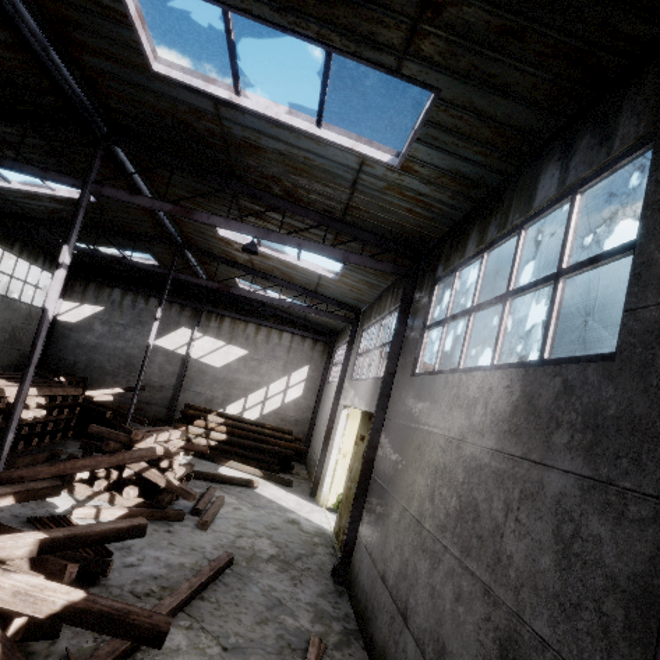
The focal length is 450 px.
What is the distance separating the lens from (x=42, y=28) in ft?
24.5

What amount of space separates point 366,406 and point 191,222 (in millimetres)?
8600

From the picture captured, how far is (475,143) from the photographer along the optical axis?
6.61 meters

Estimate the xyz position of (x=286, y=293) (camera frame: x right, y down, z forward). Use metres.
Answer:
(-2.08, -1.66, 20.98)

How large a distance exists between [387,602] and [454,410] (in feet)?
11.0

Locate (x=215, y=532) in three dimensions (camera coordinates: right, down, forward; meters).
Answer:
(-2.91, 5.13, 10.95)

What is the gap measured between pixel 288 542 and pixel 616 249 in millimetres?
10530

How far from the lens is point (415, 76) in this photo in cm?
579

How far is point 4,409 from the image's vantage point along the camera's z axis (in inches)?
479

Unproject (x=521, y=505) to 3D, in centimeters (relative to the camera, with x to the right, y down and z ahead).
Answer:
(184, 171, 434)

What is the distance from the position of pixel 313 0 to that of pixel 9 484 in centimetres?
795

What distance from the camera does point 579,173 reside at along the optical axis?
503 cm

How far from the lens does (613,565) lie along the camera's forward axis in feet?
10.3

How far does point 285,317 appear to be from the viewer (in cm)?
2637

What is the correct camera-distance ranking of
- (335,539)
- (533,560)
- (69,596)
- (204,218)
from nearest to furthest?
(533,560)
(69,596)
(204,218)
(335,539)

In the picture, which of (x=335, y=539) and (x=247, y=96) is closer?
(x=247, y=96)

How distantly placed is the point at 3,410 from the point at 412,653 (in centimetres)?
1232

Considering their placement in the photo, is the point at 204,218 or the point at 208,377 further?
the point at 208,377

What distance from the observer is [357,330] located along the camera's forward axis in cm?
1847

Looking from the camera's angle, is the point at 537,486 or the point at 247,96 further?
the point at 247,96

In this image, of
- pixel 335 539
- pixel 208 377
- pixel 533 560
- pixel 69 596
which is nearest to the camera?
pixel 533 560

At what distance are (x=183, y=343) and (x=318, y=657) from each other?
69.0 feet

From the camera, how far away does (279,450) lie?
20858 millimetres
